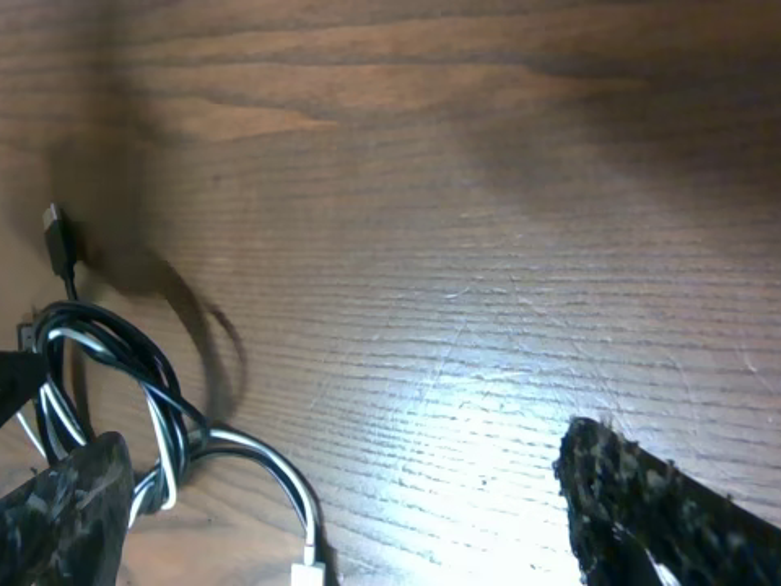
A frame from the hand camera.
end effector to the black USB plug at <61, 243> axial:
19.3 centimeters
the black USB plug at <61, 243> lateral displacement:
Left by 14.6 centimeters
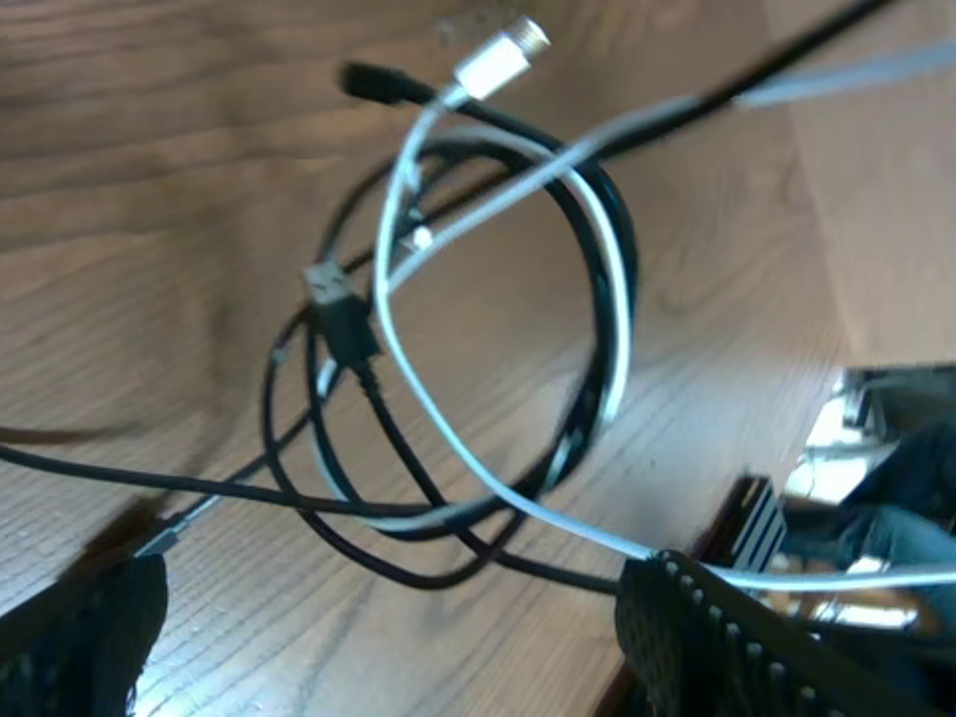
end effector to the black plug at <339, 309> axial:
11.2 centimeters
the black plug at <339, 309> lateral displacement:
Left by 1.6 centimeters
